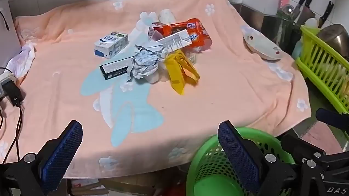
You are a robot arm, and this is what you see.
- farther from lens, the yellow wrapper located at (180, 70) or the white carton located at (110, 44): the white carton
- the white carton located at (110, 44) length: 11.7cm
